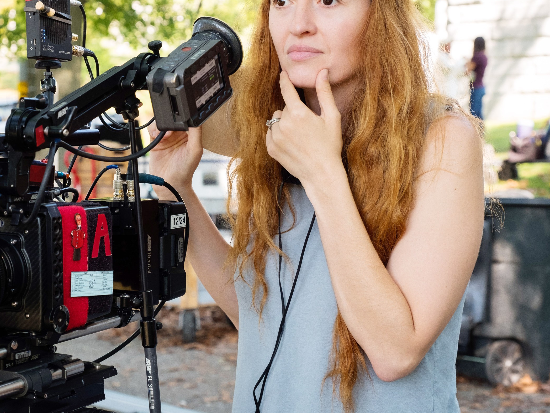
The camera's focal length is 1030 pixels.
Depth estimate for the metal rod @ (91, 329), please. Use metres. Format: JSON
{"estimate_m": 1.24}
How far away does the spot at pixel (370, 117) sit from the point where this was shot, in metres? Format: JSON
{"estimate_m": 1.25}
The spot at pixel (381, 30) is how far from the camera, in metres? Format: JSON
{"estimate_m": 1.25}
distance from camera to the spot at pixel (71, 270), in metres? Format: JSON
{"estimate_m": 1.20}
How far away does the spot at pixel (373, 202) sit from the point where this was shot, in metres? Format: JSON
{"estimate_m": 1.22}
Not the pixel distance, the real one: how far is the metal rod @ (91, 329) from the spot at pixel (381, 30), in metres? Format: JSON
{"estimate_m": 0.50}
